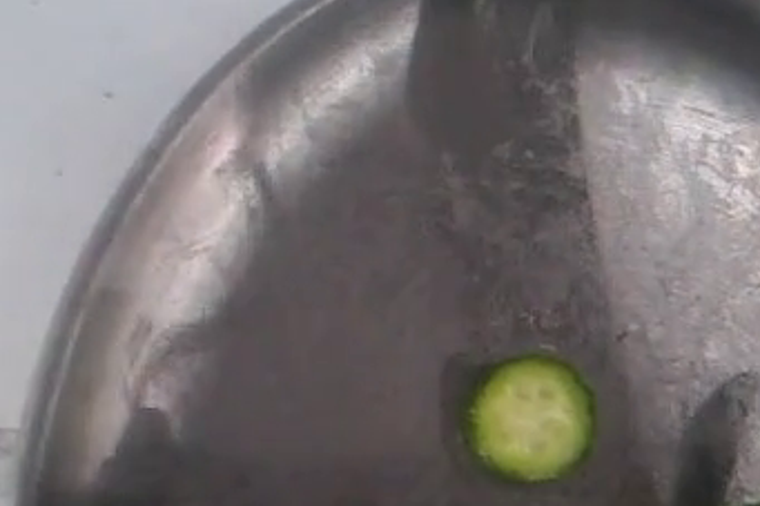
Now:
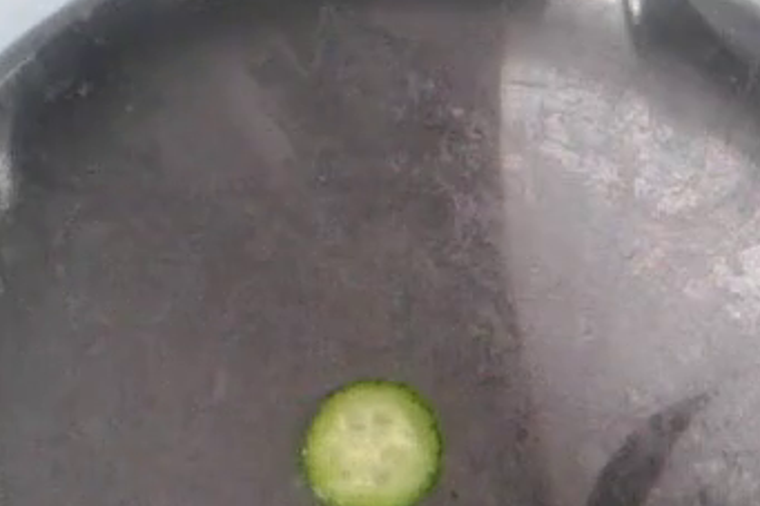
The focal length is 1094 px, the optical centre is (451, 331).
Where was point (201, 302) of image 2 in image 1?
[401, 259]
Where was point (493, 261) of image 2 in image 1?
[645, 269]
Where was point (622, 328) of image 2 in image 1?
[743, 350]
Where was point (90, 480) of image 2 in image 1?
[291, 402]
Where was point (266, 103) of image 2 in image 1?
[477, 87]
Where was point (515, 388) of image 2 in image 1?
[648, 388]
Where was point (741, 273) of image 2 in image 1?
out of view
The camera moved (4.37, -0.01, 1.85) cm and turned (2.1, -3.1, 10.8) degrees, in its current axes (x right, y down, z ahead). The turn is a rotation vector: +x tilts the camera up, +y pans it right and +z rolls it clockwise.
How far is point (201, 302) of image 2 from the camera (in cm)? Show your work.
Same point in image 1: (401, 259)
Lens distortion: small
Without the rotation = (401, 259) rotated by (-2.1, 3.1, -10.8) degrees = (451, 304)
Shift in x = 451 - 201 = 250 px
Pixels from centre = 451 - 451 = 0 px
Depth = (focal length * move right - pixels from centre * move ahead) / shift = (1094 * 4.37 - 0 * 1.85) / 250 = (4780.78 - 0) / 250 = 4780.78 / 250 = 19.1 cm
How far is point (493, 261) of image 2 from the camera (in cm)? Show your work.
Same point in image 1: (645, 269)
Lens distortion: small
Without the rotation = (645, 269) rotated by (-2.1, 3.1, -10.8) degrees = (694, 267)
Shift in x = 694 - 493 = 201 px
Pixels from centre = 694 - 451 = 243 px
Depth = (focal length * move right - pixels from centre * move ahead) / shift = (1094 * 4.37 - 243 * 1.85) / 201 = (4780.78 - 449.55) / 201 = 4331.23 / 201 = 21.5 cm
